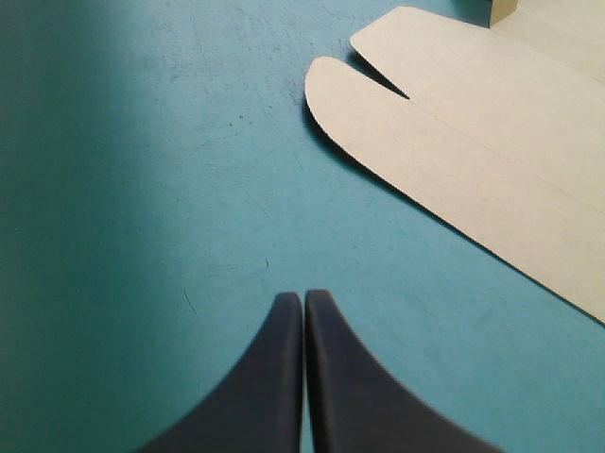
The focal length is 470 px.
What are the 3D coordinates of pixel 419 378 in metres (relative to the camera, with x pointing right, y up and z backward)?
(0.069, -0.101, -0.269)

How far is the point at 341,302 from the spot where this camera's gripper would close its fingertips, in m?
0.180

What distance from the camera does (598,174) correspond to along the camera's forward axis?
0.400 m

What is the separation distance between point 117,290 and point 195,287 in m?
0.046

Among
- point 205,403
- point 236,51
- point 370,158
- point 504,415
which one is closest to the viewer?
point 205,403

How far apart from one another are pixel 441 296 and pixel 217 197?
0.554 feet

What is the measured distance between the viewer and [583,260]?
338mm

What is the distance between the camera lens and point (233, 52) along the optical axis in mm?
461

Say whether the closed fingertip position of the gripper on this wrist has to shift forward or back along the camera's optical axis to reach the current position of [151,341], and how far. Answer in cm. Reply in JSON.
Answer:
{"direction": "forward", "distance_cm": 14.6}

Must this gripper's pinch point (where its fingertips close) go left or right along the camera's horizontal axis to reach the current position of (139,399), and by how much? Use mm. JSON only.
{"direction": "left", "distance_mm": 85}

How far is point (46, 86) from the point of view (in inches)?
15.62

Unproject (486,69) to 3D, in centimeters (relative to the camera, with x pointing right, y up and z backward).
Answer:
(19.5, 14.0, -49.1)

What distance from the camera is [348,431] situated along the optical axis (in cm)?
6.2

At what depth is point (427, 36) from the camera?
524mm

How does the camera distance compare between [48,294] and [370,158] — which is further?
[370,158]

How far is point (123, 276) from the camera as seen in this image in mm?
290

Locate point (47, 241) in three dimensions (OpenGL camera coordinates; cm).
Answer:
(-16.0, -2.4, -30.1)

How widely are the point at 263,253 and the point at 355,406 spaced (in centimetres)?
24.6

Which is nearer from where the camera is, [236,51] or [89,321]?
[89,321]

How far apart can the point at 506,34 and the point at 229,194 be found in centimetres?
40.1

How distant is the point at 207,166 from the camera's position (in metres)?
0.358

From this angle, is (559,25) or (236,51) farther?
(559,25)

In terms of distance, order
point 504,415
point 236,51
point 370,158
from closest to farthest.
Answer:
point 504,415 < point 370,158 < point 236,51

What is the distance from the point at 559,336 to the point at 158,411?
0.243m

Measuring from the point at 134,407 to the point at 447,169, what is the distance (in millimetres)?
284

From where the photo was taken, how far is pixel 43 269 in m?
0.288

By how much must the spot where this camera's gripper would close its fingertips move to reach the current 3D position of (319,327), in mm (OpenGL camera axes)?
(3, 6, 25)
